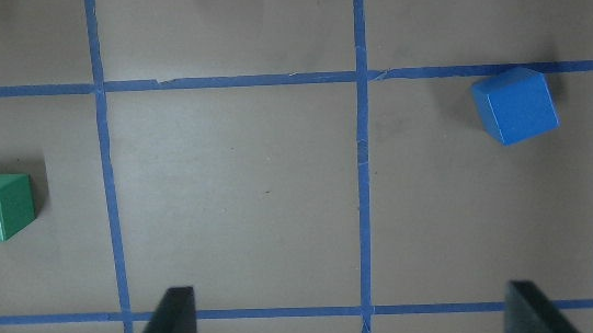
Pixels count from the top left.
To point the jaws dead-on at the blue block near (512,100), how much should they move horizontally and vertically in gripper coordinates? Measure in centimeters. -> right by 15.3 centimeters; up by 3.8 centimeters
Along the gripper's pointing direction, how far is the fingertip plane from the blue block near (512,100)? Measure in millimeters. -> 263 millimeters
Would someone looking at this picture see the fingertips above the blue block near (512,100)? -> no
